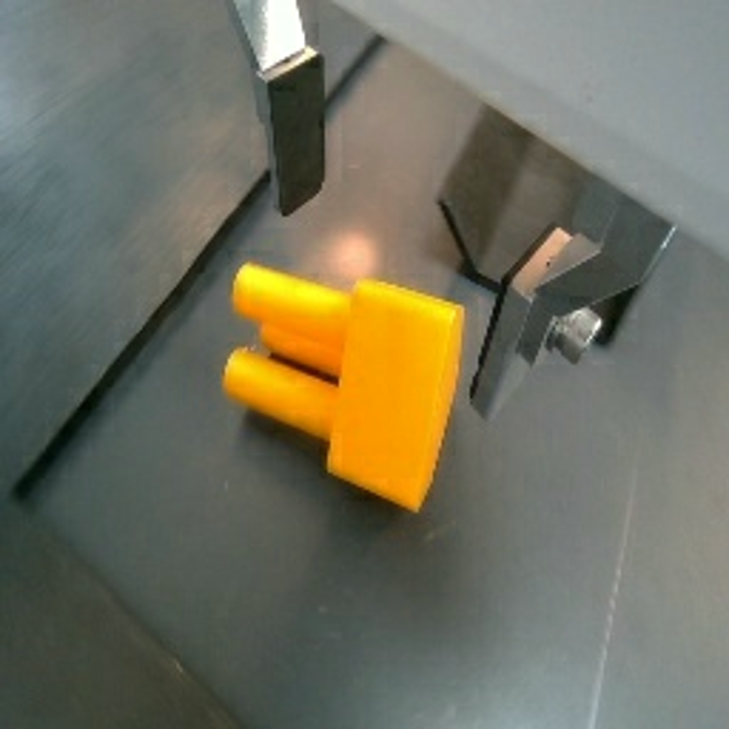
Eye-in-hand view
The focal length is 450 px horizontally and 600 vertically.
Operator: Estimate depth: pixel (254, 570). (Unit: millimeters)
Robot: 194 mm.
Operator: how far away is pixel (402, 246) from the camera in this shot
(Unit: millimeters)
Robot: 278 mm.
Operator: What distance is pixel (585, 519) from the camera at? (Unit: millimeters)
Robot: 201 mm.
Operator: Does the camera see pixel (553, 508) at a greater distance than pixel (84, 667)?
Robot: Yes.
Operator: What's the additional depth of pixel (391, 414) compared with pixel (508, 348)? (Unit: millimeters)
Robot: 65 mm.
